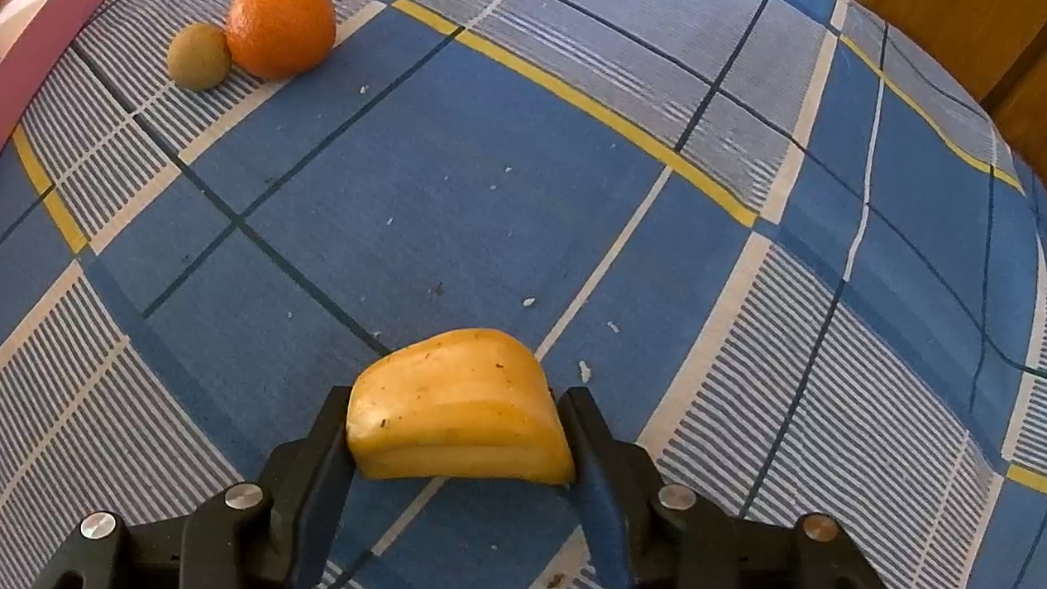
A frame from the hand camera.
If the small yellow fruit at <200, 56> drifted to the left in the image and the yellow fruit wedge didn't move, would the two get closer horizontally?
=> no
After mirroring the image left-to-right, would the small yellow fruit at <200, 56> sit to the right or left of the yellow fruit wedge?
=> right
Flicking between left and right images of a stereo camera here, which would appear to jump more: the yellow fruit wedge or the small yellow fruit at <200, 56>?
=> the yellow fruit wedge
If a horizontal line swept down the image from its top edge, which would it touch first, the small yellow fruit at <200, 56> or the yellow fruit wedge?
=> the small yellow fruit
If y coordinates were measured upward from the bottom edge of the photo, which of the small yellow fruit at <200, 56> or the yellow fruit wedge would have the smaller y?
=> the yellow fruit wedge
